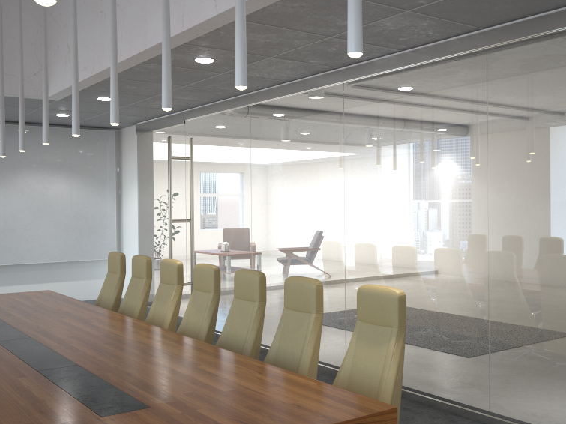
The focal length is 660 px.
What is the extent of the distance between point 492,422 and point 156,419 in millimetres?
3543

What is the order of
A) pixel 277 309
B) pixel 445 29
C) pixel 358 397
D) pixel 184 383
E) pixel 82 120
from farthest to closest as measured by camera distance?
pixel 82 120, pixel 277 309, pixel 445 29, pixel 184 383, pixel 358 397

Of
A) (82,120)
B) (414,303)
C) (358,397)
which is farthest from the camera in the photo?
(82,120)

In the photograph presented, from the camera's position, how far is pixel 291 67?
7.41 metres

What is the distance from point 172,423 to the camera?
329 centimetres

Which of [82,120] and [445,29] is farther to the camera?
[82,120]

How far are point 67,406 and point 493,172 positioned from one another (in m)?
3.92

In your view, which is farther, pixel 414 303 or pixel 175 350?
pixel 414 303

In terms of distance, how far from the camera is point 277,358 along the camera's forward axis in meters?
5.18

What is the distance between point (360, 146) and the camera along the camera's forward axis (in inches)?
283

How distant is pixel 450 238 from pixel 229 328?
220cm

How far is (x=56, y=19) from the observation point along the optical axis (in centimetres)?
896

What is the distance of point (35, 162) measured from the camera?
12183mm

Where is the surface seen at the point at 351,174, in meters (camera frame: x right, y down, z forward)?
(0.76, -0.41, 7.33)

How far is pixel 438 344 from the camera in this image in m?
6.30

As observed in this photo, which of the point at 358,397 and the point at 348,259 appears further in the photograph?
the point at 348,259

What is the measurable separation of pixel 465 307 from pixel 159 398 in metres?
3.29

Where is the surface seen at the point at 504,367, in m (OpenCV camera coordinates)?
(1.92, 1.35, 5.67)

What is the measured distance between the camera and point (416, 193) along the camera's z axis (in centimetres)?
651

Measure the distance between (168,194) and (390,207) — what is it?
4999 mm

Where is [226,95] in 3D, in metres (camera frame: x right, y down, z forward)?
(-0.78, -1.61, 9.26)

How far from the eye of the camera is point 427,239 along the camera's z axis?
640 cm

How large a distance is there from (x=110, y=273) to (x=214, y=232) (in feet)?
6.29
